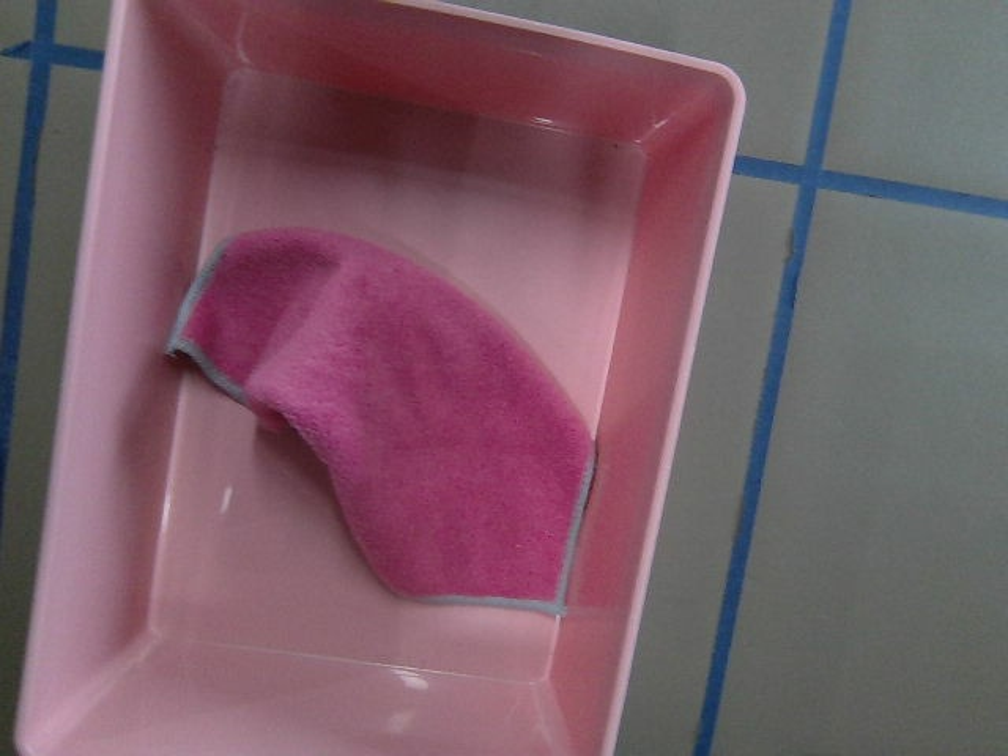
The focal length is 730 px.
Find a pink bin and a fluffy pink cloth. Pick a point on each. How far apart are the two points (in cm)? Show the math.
Pink bin: at (547, 161), depth ≈ 38.0 cm
Fluffy pink cloth: at (452, 444), depth ≈ 37.0 cm
Offset in the image plane ≈ 15.5 cm
Depth offset = 38.0 − 37.0 = 1.0 cm
Distance = √(offset in the image plane² + depth offset²) = √(15.5² + 1.0²) = 15.5 cm
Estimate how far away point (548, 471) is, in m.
0.375
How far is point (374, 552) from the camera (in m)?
0.375
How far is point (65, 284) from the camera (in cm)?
36.9
